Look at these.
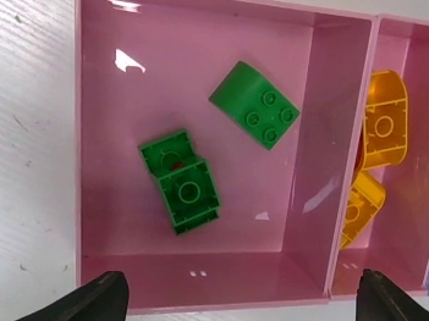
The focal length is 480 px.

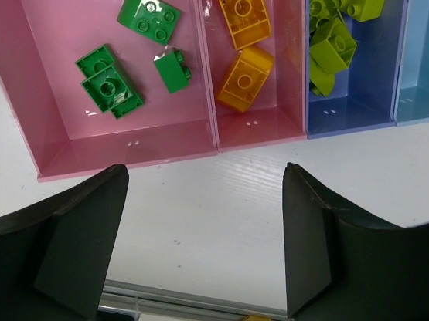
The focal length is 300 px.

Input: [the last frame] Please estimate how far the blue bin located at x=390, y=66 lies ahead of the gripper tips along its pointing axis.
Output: 12 centimeters.
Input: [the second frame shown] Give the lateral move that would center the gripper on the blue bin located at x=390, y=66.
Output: Right: 15 centimeters.
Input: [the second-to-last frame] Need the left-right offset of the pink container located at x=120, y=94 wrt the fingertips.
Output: Left: 7 centimeters.
